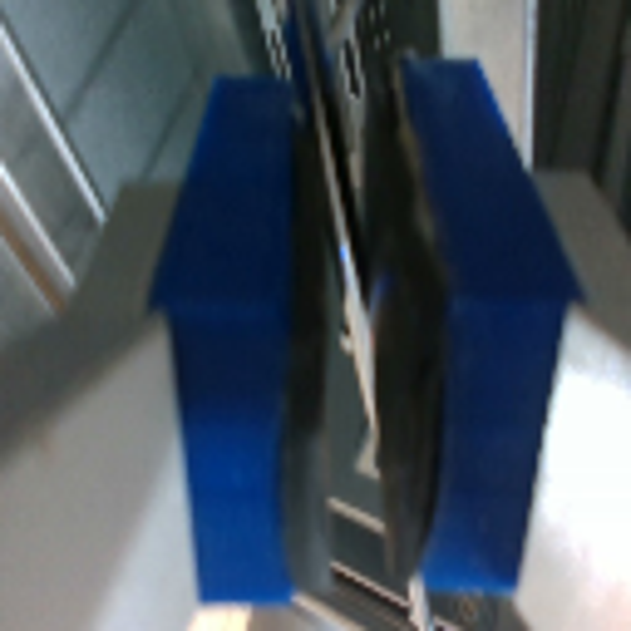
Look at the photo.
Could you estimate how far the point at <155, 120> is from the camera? The point at <155, 120> sits 6.6 in from the camera.
